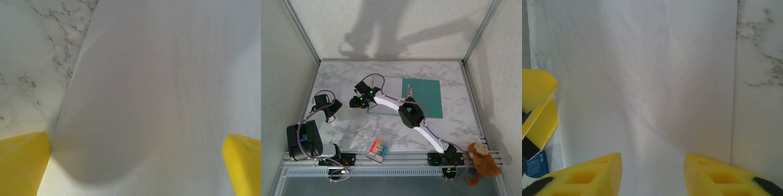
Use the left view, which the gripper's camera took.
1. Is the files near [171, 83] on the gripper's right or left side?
Right for the files near [171, 83].
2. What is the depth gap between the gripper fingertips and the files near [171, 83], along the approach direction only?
Around 36 mm to go.
